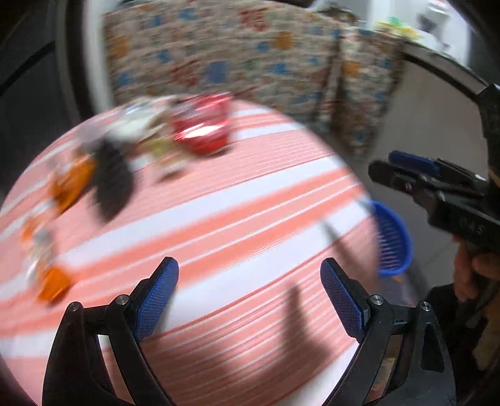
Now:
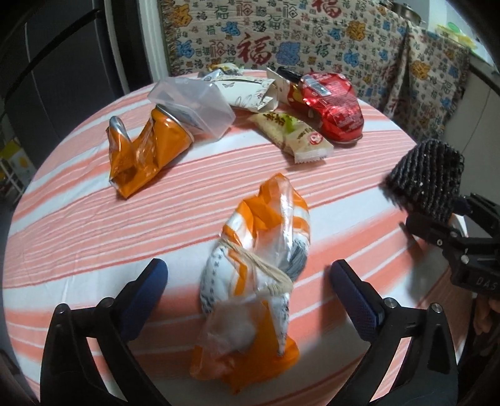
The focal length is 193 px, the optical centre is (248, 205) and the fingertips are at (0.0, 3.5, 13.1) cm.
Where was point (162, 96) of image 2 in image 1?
[85, 136]
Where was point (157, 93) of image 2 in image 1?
[83, 135]
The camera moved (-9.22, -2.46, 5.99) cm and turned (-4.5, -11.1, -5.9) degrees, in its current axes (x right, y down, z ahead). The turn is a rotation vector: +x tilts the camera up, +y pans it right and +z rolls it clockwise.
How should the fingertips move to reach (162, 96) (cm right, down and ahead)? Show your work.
Same point in image 1: (85, 136)
Lens distortion: too large to triangulate
Depth by eye: about 15.2 cm
Right of the camera: about -8.4 cm
Down from the camera: about -10.6 cm
Offset = (right, down, depth) - fingertips = (-8.4, -10.6, 15.2) - (0.0, 3.5, 13.1) = (-8.4, -14.1, 2.1) cm
Between the fingers? no
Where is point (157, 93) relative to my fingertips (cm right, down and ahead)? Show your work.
Same point in image 1: (83, 135)
Lens distortion: too large to triangulate
Depth by eye: about 15.7 cm
Right of the camera: about -9.4 cm
Down from the camera: about -11.5 cm
Offset = (right, down, depth) - fingertips = (-9.4, -11.5, 15.7) - (0.0, 3.5, 13.1) = (-9.4, -15.0, 2.6) cm
Between the fingers? no
